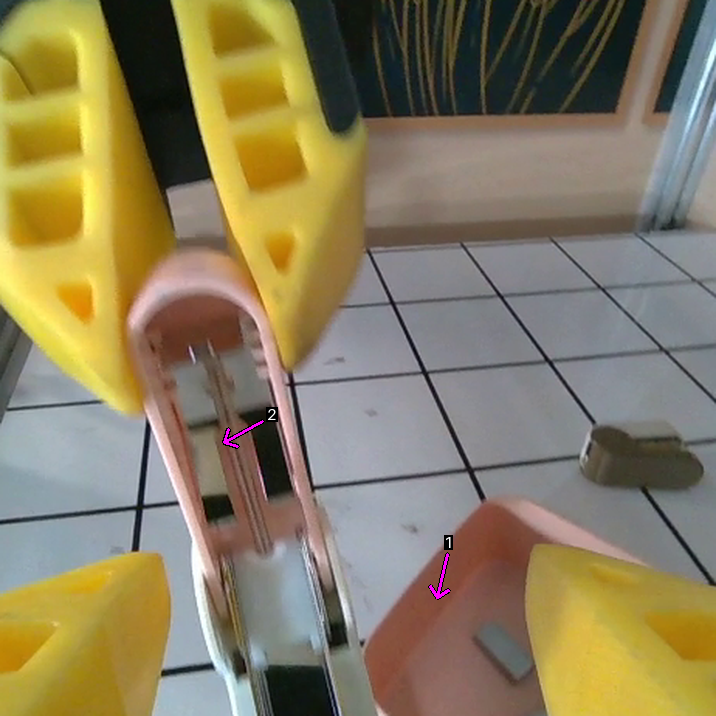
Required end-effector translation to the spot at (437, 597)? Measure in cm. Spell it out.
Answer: five centimetres right, then sixteen centimetres down, then fourteen centimetres forward
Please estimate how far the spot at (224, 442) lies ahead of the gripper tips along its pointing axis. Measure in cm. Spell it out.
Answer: two centimetres
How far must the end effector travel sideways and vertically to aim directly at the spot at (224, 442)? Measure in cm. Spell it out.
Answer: two centimetres left, then one centimetre up
